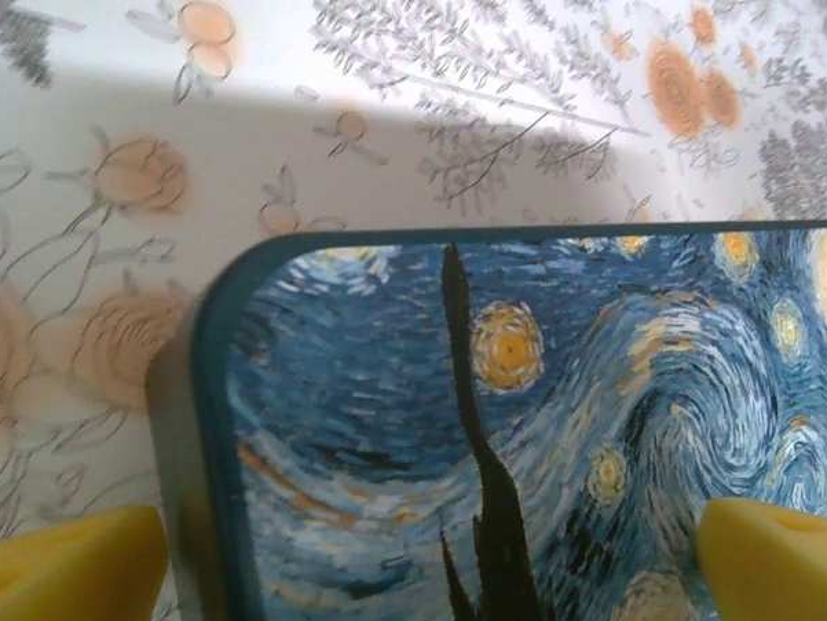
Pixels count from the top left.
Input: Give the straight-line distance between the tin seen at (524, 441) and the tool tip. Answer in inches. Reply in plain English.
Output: About 1.2 in from the tin seen at (524, 441).
